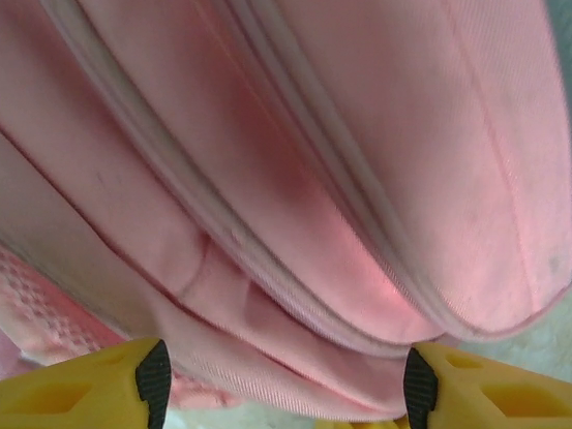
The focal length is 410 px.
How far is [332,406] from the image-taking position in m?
0.141

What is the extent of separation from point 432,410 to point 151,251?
75 mm

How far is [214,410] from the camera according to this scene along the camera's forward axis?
230mm

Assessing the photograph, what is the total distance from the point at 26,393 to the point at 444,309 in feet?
0.368

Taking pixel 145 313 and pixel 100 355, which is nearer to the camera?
pixel 100 355

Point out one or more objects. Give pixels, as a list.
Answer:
- bag [301, 167]

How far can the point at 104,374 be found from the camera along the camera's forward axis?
2.87 inches

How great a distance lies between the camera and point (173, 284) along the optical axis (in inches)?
4.31

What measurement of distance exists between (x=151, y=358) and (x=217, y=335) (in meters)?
0.035

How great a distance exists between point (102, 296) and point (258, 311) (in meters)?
0.043

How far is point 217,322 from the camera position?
0.379 ft

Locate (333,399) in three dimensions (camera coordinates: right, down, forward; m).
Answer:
(0.016, 0.064, 0.141)

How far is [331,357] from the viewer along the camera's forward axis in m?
0.137

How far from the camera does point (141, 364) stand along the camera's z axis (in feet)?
0.258

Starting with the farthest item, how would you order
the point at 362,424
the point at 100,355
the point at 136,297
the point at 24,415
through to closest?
the point at 362,424, the point at 136,297, the point at 100,355, the point at 24,415

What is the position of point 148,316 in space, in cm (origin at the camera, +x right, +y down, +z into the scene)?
(-3.7, 2.7, 10.8)

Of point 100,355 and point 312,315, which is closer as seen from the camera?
point 100,355

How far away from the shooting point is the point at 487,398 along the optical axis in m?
0.067
